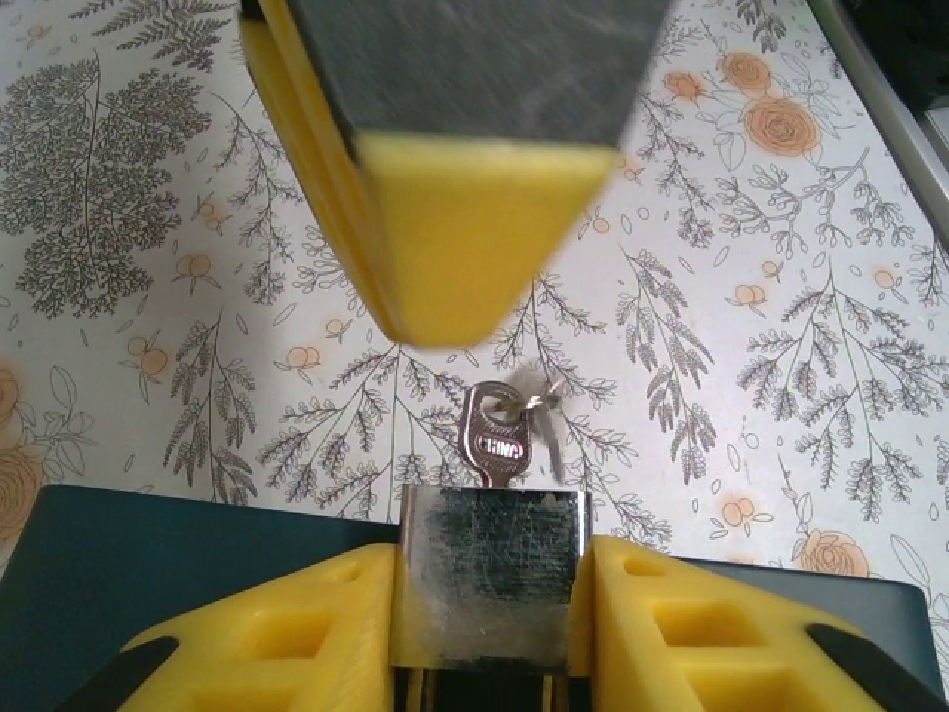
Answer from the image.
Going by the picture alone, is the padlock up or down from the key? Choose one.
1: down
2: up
1
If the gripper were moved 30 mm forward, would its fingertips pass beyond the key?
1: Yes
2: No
1
